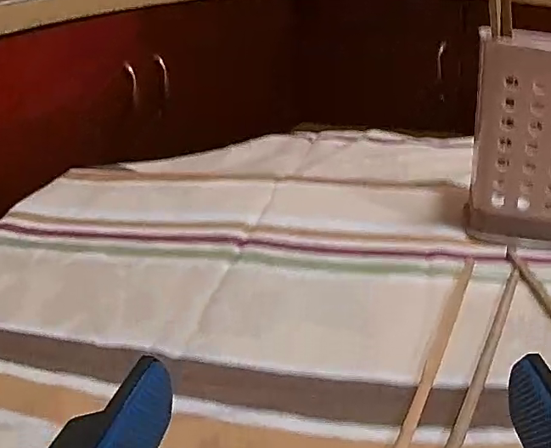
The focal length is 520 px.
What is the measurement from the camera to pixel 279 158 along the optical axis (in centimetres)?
56.8

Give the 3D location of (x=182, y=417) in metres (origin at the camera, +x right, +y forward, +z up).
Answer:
(-0.046, 0.233, -0.091)

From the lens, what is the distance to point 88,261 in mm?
367

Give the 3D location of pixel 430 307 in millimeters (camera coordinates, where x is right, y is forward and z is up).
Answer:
(91, 297, -49)

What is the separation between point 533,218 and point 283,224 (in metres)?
0.18

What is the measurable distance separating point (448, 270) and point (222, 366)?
160mm

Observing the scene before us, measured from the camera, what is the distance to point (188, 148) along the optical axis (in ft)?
2.94

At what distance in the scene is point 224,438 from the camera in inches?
8.73

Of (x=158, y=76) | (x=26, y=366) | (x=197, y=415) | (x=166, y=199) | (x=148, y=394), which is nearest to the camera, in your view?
(x=148, y=394)

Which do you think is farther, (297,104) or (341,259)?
(297,104)

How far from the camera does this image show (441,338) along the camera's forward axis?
27.1cm

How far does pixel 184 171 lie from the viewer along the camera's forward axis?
0.55 meters

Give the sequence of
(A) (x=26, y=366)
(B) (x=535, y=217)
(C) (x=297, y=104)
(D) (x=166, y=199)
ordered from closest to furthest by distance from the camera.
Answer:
(A) (x=26, y=366)
(B) (x=535, y=217)
(D) (x=166, y=199)
(C) (x=297, y=104)

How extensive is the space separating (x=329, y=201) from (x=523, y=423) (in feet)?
1.10

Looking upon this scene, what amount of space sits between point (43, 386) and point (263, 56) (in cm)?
83.4

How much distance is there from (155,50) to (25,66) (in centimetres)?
22.5

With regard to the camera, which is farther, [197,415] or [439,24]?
[439,24]

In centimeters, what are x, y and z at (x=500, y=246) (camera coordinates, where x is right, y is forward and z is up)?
(16.0, 34.9, -1.6)

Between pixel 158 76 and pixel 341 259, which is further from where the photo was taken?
pixel 158 76

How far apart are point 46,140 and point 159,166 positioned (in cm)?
24.3

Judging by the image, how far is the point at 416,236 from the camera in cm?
37.1

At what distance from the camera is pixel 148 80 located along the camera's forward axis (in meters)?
0.80

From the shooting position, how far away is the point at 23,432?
0.22 metres
